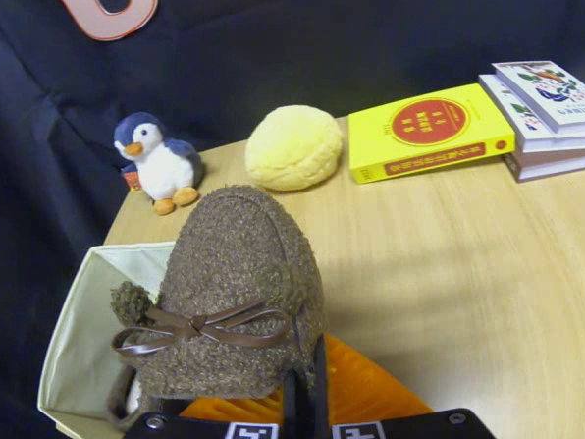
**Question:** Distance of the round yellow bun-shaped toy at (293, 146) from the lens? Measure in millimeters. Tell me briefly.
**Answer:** The camera is 471 mm from the round yellow bun-shaped toy at (293, 146).

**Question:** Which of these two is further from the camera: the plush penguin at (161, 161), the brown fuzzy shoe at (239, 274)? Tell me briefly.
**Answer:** Probably the plush penguin.

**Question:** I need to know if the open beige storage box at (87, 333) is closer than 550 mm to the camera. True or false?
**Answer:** True.

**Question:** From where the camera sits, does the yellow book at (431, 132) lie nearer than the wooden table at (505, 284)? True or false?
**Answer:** False.

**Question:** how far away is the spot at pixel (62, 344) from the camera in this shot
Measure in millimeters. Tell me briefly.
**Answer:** It's 270 mm away.

